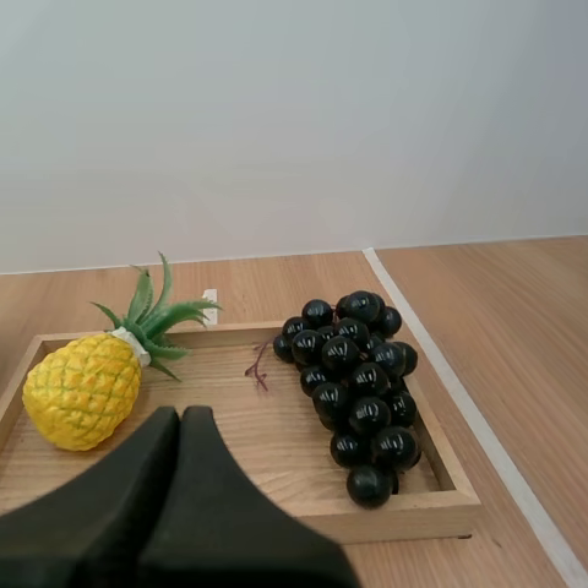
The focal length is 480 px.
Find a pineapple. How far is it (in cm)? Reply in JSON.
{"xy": [81, 388], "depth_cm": 24.9}
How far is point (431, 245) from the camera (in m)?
0.496
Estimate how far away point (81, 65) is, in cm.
38.9
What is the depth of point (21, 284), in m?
0.473
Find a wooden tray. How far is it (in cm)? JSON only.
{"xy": [275, 435], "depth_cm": 28.1}
